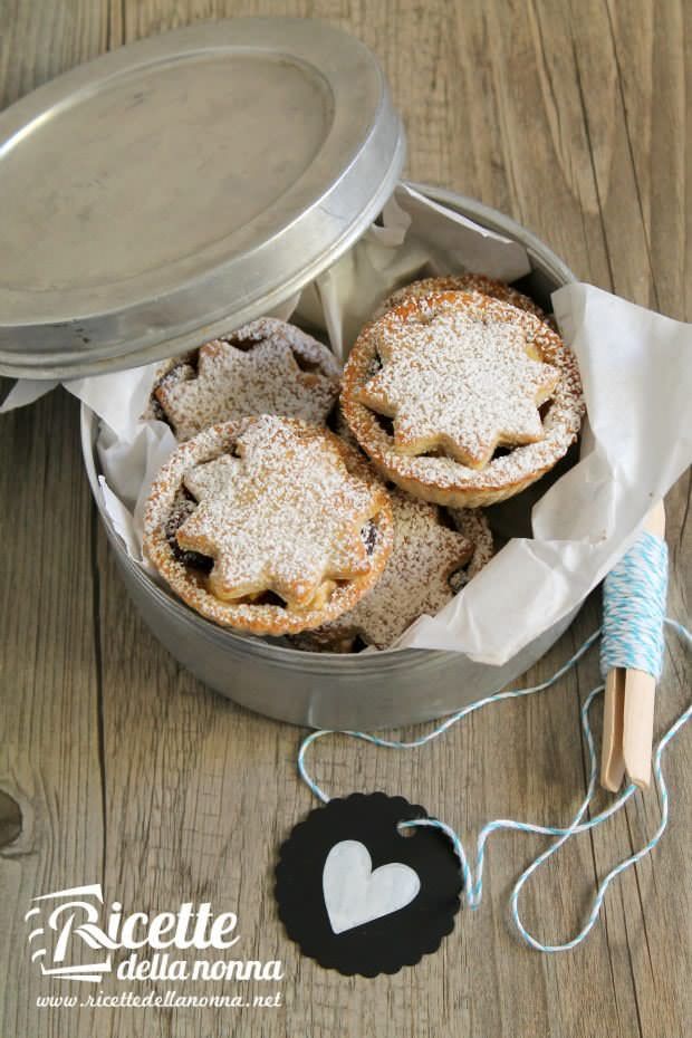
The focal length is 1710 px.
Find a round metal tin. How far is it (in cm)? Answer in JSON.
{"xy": [327, 671], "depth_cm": 51.6}
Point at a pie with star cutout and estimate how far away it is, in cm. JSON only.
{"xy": [267, 525], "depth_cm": 52.7}
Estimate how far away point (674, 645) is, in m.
0.581
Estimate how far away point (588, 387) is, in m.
0.551
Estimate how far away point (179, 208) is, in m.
0.535
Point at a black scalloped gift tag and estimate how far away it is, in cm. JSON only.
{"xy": [366, 886], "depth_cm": 53.6}
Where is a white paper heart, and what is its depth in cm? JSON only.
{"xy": [364, 886], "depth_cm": 53.6}
